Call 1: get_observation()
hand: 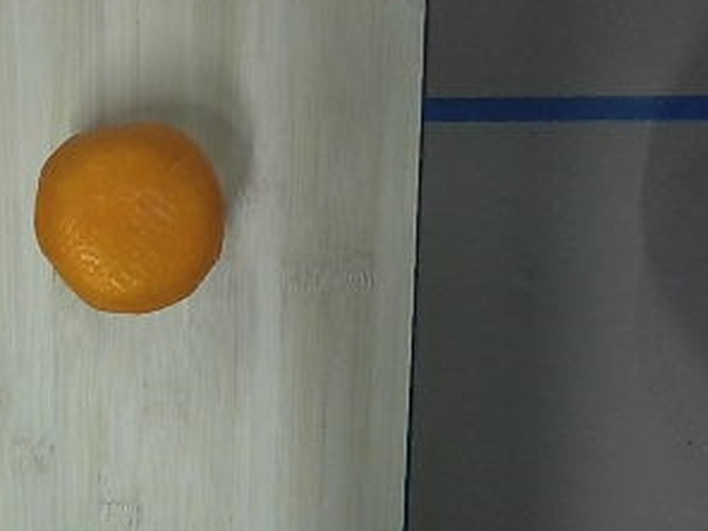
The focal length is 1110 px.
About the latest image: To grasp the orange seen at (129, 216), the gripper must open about 0.069 meters.
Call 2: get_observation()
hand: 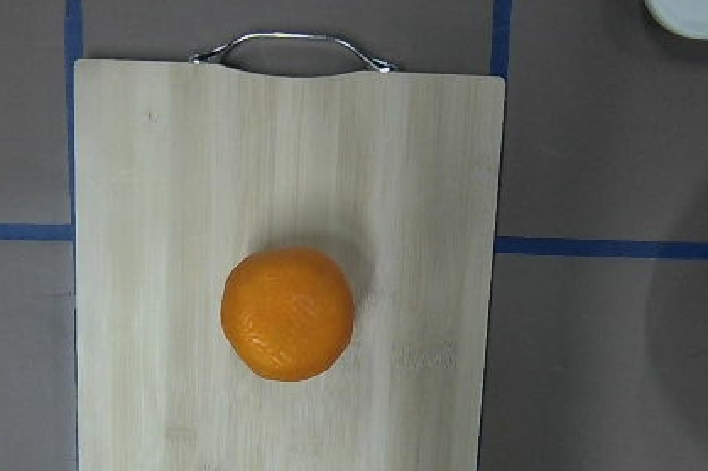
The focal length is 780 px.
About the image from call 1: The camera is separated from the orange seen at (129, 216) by 0.386 meters.
